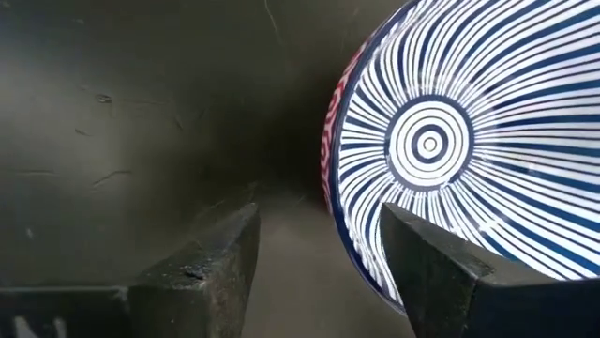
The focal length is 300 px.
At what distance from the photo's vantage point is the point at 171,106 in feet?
0.456

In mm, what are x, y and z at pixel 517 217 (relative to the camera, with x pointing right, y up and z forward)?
(95, -21, 132)

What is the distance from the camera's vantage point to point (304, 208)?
15.5cm

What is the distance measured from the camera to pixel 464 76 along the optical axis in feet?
0.417

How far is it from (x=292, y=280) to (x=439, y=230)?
0.095 meters

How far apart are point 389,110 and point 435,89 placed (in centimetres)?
2.2

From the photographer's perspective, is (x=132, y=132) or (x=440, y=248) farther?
(x=132, y=132)

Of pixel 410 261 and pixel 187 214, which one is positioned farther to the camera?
pixel 187 214

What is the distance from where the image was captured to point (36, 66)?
12.9 centimetres

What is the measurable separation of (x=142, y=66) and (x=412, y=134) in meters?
0.123

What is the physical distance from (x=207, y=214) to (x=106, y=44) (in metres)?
0.087

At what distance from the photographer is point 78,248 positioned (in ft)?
0.461

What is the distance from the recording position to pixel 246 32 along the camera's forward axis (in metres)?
0.142

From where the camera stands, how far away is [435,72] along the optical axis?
0.410 feet

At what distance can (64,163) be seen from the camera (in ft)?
0.443

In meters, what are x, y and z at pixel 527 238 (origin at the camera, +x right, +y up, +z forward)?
(0.097, -0.030, 0.129)
